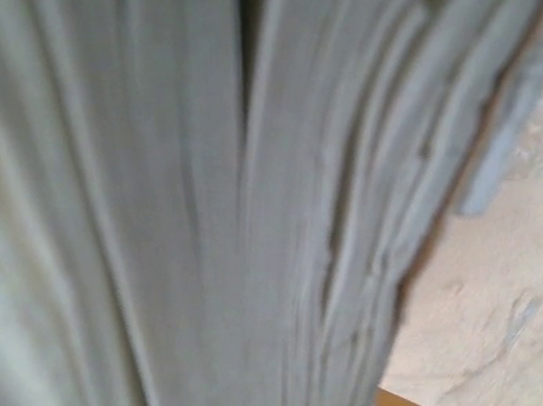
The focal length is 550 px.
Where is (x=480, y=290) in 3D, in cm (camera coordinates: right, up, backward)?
(9.6, -4.0, -25.8)

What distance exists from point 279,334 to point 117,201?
21 mm

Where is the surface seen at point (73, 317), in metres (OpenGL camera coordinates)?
(-0.018, -0.010, -0.049)

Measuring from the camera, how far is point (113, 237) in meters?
0.048

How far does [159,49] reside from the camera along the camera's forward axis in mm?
47

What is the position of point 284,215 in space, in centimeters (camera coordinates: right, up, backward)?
(0.1, -0.1, -5.4)

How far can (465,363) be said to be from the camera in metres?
0.255

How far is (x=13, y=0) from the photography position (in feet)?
0.140

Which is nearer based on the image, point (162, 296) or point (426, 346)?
point (162, 296)

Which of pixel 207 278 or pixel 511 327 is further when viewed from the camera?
pixel 511 327

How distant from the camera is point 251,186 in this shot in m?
0.052

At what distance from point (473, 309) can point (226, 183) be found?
23.4cm

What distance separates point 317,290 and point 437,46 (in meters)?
0.027

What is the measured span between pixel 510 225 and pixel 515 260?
0.053 ft

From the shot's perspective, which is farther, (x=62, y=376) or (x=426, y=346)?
(x=426, y=346)

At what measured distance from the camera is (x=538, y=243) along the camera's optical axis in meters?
0.251

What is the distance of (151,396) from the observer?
0.052 meters

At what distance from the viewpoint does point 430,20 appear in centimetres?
5.5

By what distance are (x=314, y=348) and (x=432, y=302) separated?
0.735ft

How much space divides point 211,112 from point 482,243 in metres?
0.238

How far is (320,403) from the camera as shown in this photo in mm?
59
